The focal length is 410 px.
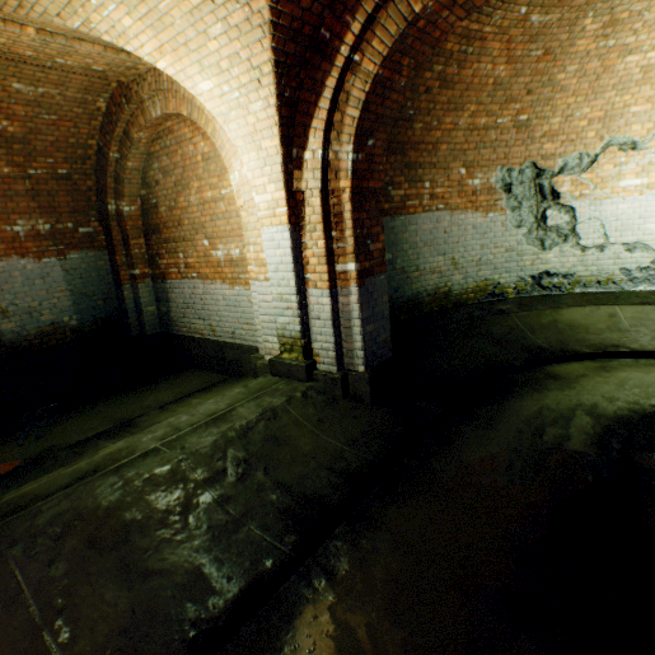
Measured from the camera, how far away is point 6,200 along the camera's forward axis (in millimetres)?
6367

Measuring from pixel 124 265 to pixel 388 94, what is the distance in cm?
586

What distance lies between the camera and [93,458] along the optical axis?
11.9 ft

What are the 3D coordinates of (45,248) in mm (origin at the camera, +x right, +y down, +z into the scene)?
(-4948, -1389, 6934)

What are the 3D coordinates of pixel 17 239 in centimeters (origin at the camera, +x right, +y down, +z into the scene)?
(-519, -147, 660)

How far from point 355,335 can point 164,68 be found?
3.64 meters

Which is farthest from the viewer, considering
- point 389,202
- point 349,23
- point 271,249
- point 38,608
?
point 389,202

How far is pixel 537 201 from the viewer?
23.1ft

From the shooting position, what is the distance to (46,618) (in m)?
2.38

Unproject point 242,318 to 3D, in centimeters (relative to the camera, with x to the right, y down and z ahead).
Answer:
(-136, -15, 643)

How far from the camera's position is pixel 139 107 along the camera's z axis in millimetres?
6196

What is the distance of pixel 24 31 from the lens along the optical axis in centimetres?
433

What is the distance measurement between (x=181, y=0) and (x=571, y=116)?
5966 millimetres

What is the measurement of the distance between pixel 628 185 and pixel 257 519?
24.7 ft

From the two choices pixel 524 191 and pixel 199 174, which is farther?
pixel 524 191

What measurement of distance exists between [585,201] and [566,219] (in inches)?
15.4

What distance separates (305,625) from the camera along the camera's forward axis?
2.49 m

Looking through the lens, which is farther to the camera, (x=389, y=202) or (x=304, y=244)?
(x=389, y=202)

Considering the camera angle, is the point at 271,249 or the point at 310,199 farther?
the point at 271,249

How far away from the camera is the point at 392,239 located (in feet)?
20.3

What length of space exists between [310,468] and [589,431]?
286cm

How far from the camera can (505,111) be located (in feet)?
20.7

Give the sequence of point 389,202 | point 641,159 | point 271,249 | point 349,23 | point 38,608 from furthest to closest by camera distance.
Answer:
point 641,159 → point 389,202 → point 271,249 → point 349,23 → point 38,608
